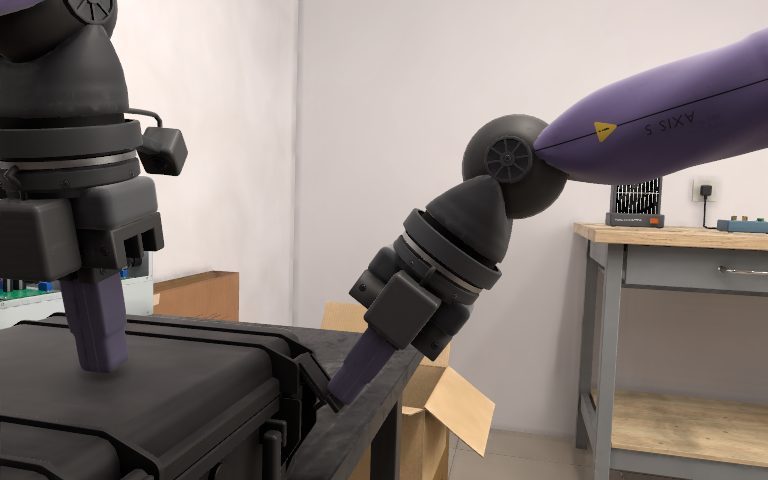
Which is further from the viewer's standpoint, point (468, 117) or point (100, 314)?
point (468, 117)

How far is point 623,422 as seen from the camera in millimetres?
1858

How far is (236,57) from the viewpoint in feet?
6.423

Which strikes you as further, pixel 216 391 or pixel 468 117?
pixel 468 117

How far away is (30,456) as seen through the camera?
0.211 metres

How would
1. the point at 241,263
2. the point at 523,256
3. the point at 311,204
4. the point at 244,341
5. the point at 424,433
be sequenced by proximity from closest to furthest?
the point at 244,341, the point at 424,433, the point at 241,263, the point at 523,256, the point at 311,204

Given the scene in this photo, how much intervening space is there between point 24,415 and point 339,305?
4.837 ft

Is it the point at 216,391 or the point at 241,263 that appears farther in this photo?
the point at 241,263

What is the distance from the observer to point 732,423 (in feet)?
6.163

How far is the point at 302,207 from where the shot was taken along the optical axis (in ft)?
8.263

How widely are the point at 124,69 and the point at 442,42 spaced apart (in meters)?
1.344

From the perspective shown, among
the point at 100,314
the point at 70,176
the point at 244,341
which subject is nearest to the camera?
the point at 70,176

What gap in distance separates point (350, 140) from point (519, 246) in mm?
864

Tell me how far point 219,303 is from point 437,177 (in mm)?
1089

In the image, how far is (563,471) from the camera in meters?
2.015

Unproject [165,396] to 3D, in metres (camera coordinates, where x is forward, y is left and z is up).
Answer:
(0.278, 0.110, -0.079)

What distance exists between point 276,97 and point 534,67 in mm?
1063

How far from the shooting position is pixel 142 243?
29.5 cm

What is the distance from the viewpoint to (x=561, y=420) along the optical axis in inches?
90.79

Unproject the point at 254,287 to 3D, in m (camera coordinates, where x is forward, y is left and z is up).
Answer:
(2.178, 0.511, -0.187)

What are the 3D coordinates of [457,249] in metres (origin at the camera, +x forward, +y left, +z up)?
(0.318, -0.042, -0.005)

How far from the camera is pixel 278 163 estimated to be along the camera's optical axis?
2.339 m

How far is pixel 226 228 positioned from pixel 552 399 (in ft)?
4.886
